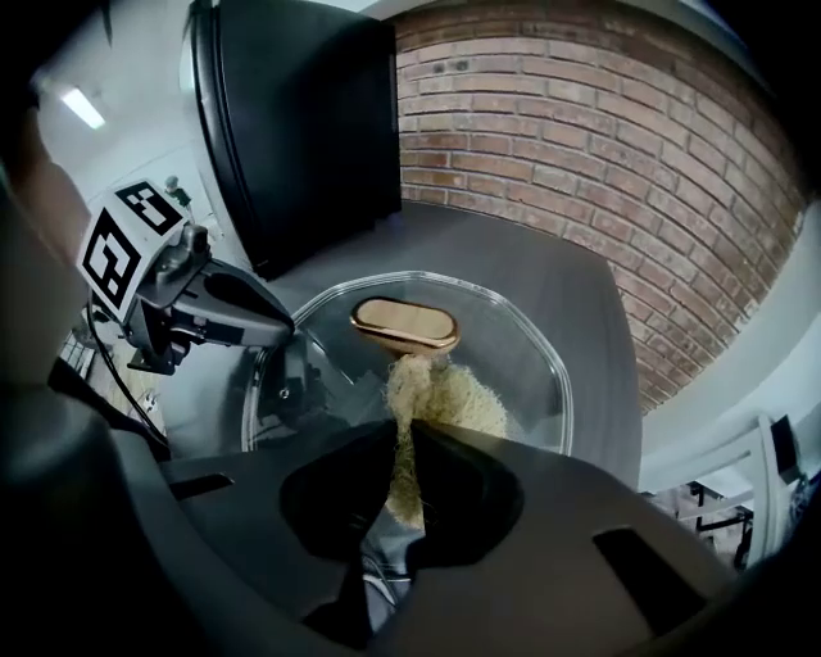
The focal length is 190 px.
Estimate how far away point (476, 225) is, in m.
0.456
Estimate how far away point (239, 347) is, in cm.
19.3
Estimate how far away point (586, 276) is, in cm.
29.8
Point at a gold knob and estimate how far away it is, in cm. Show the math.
Pixel: (404, 324)
Edge pixels: (350, 318), (458, 341)
Size in pixels = √((458 - 350)² + (341 - 318)²) = 110 px
Physical size ≈ 7.1 cm
Distance = focal length · physical size / size in pixels = 190 · 7.1 / 110 = 12.3 cm
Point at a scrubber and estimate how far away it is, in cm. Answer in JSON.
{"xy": [441, 398], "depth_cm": 11.0}
